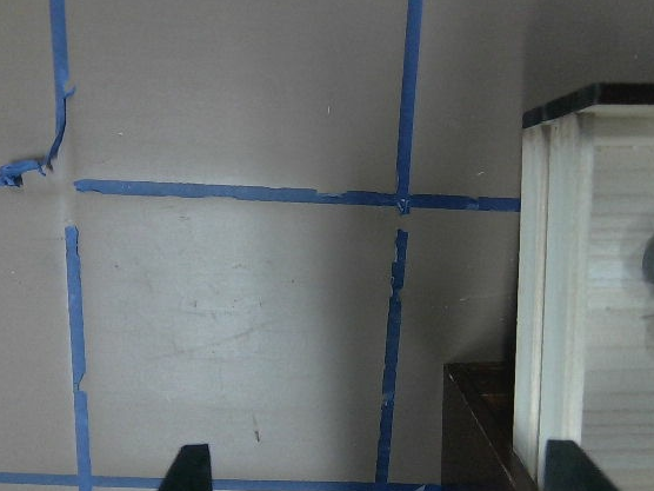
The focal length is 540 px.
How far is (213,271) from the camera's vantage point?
406 millimetres

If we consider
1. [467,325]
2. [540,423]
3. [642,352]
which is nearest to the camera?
[540,423]

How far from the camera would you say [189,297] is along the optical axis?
410 mm

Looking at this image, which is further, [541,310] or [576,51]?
[576,51]

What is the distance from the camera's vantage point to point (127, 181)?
39.3 cm

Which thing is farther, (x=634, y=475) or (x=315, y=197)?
(x=315, y=197)

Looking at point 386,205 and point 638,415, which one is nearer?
point 638,415

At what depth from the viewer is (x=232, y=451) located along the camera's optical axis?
0.43m

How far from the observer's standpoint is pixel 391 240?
1.327 feet

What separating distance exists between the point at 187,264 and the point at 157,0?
182 mm

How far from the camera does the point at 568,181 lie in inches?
10.14

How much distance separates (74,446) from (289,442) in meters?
0.17

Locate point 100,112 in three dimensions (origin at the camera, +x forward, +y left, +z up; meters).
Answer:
(0.384, 0.158, 0.093)

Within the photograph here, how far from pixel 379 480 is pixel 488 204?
0.24m

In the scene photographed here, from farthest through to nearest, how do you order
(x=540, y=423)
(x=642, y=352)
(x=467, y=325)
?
1. (x=467, y=325)
2. (x=642, y=352)
3. (x=540, y=423)

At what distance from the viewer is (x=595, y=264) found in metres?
0.30

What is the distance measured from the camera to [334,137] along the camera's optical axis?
1.278ft

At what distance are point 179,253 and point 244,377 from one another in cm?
10.8

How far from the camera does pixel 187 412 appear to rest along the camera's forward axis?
16.85 inches

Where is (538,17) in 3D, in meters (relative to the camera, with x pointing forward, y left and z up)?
(0.377, -0.146, 0.157)

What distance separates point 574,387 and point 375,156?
0.675 ft

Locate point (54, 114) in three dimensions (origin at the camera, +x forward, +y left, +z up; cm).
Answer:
(38.3, 19.0, 9.1)

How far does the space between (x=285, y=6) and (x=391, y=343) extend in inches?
10.02
